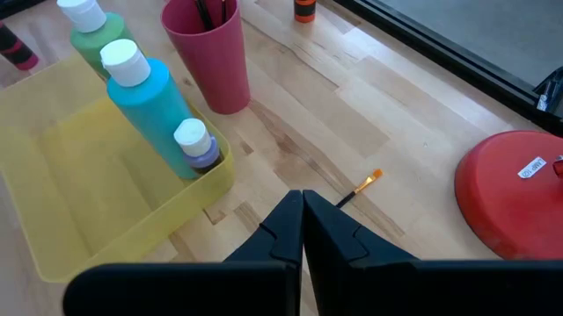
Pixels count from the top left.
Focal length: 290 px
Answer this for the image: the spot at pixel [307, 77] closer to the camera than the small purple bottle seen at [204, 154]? No.
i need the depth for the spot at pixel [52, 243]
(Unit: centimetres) I'd say 25.6 centimetres.
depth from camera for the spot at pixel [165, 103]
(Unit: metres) That's 0.221 metres.
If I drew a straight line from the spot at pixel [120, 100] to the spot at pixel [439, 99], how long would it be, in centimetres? Around 35.2 centimetres.
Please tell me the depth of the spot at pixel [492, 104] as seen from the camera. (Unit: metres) 0.349 metres.
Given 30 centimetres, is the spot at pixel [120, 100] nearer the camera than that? Yes.
